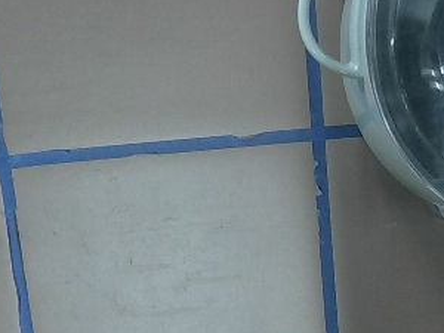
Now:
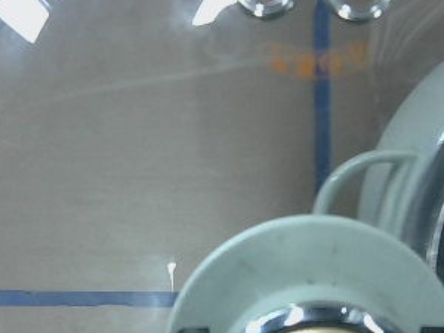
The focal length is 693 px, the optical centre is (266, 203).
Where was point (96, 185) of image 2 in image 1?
[118, 50]
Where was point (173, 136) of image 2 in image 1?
[180, 1]
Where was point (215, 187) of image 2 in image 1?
[218, 41]
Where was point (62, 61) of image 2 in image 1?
out of view
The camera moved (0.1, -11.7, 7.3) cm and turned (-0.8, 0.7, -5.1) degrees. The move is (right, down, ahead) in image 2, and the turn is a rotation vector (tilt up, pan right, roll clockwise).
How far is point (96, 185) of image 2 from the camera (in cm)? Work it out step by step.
In image 1: (118, 50)
Lens distortion: small
With the camera's turn undone = (118, 50) rotated by (0.8, -0.7, 5.1) degrees = (123, 26)
Shift in y = 26 - 185 = -159 px
Pixels from centre = 26 - 203 = -177 px
Depth = (focal length * move down - pixels from centre * move ahead) / shift = (693 * (-11.7) - (-177) * 7.3) / (-159) = (-8108.1 - (-1292.1)) / (-159) = -6816 / (-159) = 42.9 cm
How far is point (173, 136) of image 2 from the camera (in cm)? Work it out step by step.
In image 1: (180, 1)
Lens distortion: small
With the camera's turn undone = (180, 1) rotated by (0.8, -0.7, 5.1) degrees = (190, -17)
Shift in y = -17 - 136 = -153 px
Pixels from centre = -17 - 203 = -220 px
Depth = (focal length * move down - pixels from centre * move ahead) / shift = (693 * (-11.7) - (-220) * 7.3) / (-153) = (-8108.1 - (-1606)) / (-153) = -6502.1 / (-153) = 42.5 cm
